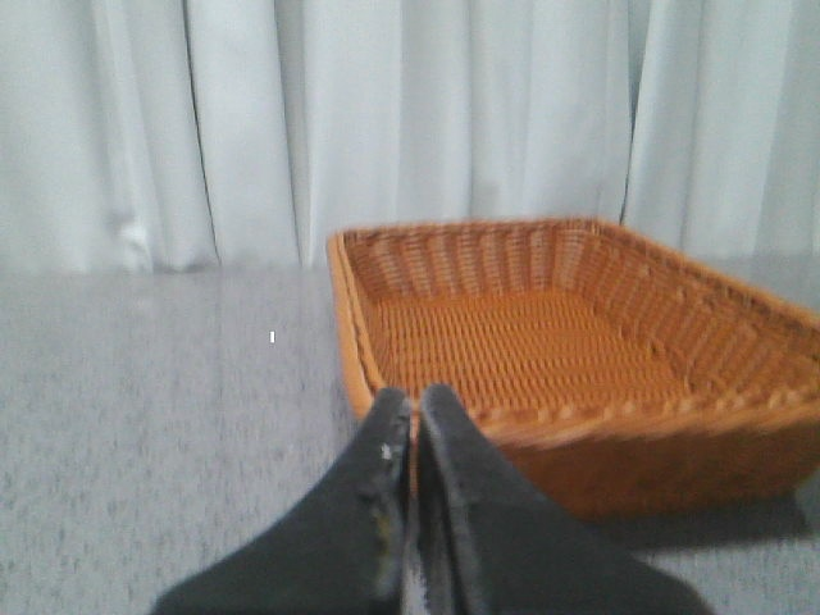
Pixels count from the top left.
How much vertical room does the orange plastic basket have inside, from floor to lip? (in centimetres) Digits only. 6
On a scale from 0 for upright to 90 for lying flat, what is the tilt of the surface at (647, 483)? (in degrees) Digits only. 26
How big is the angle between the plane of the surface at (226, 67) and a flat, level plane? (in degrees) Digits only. 89
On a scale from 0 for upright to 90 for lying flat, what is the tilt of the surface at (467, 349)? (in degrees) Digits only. 90
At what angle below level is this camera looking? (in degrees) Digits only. 19
